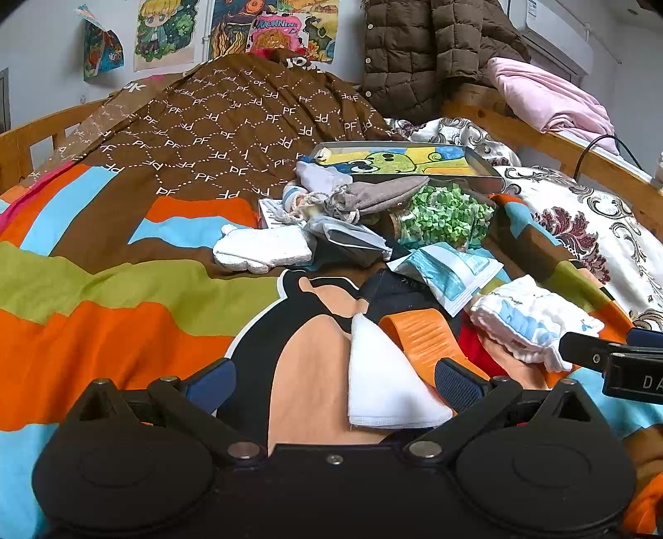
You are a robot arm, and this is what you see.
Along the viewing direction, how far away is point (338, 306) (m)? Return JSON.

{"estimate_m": 0.294}

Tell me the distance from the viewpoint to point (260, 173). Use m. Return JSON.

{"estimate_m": 0.553}

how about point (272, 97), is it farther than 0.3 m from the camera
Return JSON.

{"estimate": true}

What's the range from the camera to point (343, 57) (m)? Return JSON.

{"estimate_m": 1.095}

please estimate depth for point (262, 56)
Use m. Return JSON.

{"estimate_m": 0.829}

